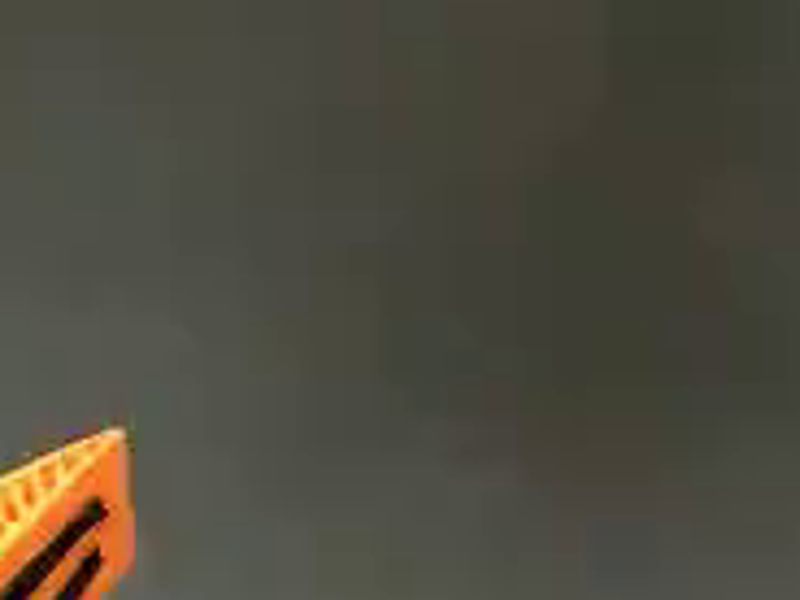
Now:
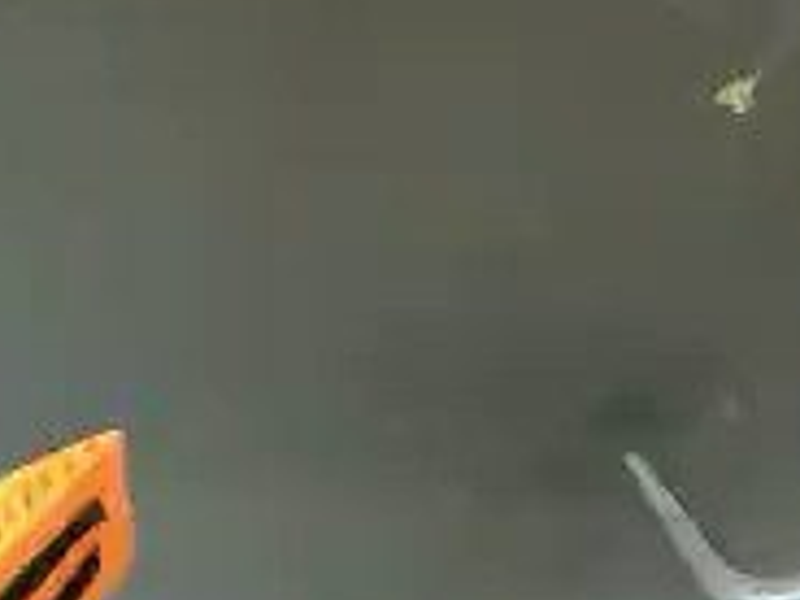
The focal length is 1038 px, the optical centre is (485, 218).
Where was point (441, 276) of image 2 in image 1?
out of view
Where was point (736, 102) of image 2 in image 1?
out of view
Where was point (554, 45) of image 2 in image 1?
out of view
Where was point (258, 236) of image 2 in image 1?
out of view
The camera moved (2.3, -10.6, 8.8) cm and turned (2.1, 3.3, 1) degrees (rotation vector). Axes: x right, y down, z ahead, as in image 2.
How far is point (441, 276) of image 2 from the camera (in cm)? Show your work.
In image 1: out of view, so can't triangulate
Depth ≈ 23.0 cm
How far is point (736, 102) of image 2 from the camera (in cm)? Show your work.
In image 1: out of view, so can't triangulate
Depth ≈ 20.6 cm
